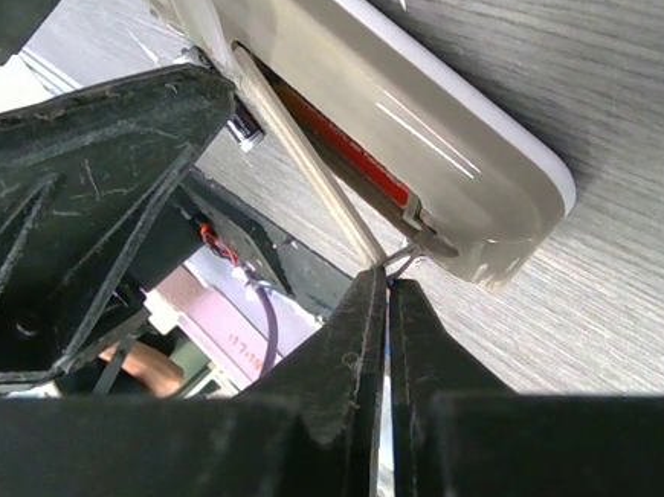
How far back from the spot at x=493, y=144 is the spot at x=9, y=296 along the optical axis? 40 mm farther.
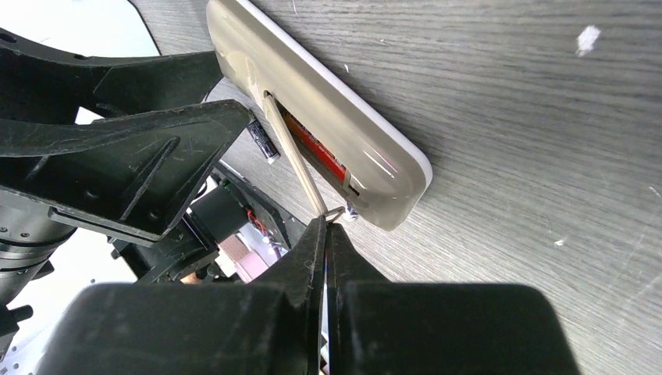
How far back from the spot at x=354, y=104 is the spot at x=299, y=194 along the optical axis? 156 mm farther.
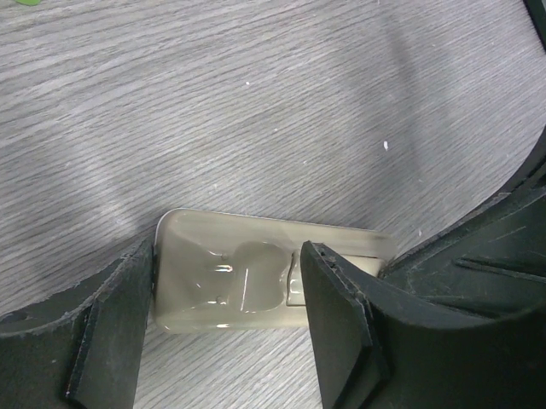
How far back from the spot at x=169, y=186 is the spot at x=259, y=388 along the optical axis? 25 mm farther.
